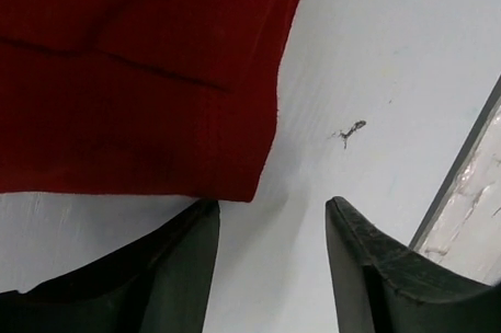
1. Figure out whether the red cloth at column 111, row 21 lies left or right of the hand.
left
